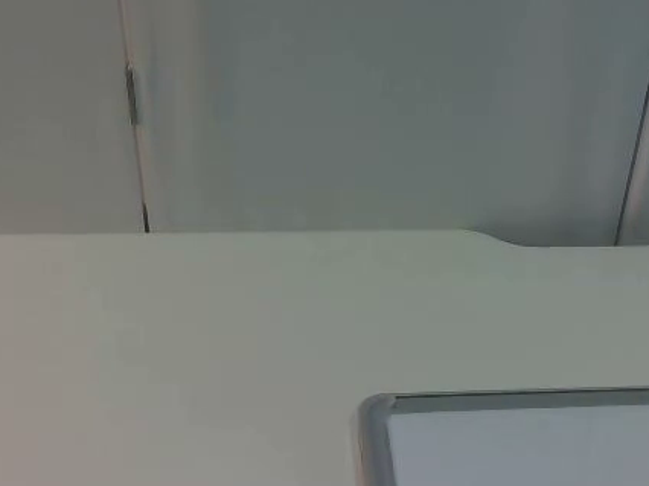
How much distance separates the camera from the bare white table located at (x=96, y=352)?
~63.9 cm.

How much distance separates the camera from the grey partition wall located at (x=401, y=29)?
~69.1 cm.

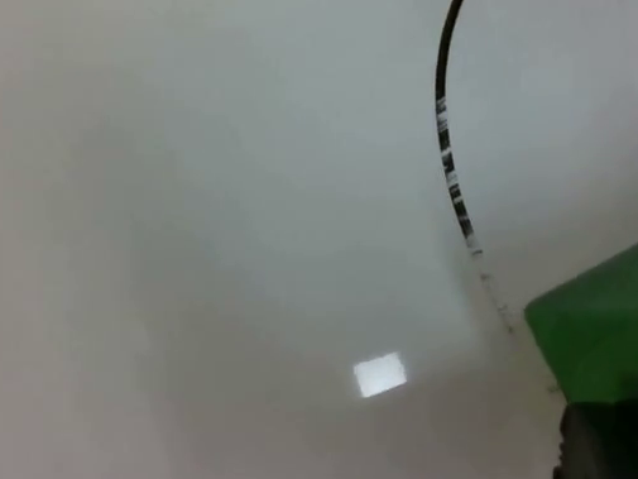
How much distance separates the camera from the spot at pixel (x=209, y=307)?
~14.2 cm.

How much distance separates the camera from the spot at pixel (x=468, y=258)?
~15.3 cm.

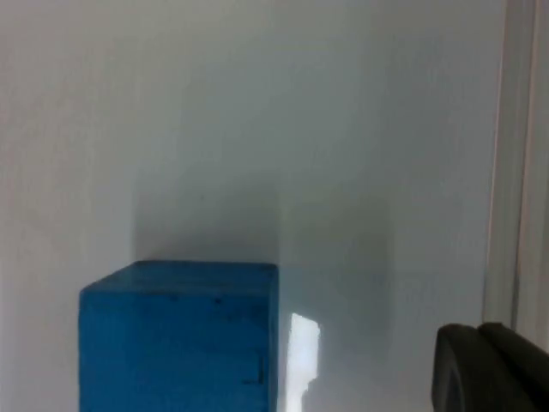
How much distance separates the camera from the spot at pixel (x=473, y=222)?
~17.6 cm.

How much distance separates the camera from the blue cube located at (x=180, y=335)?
~13.4 cm.

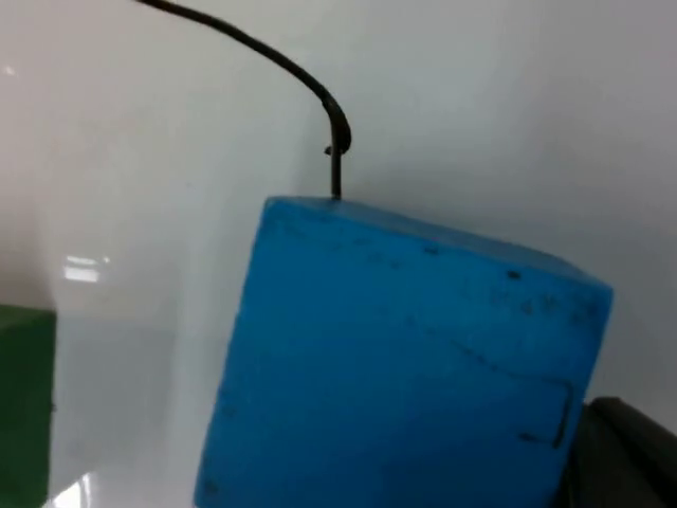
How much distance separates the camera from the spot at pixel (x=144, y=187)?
~14.9 cm.

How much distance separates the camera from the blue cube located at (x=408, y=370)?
~9.3 cm.

